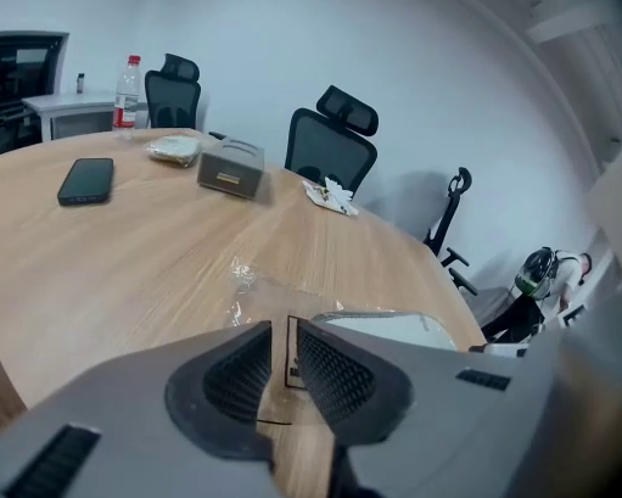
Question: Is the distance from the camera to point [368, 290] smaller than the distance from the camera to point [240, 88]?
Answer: yes

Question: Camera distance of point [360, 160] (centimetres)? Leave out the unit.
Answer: 96.6

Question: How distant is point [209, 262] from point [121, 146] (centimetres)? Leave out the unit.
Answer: 42.6

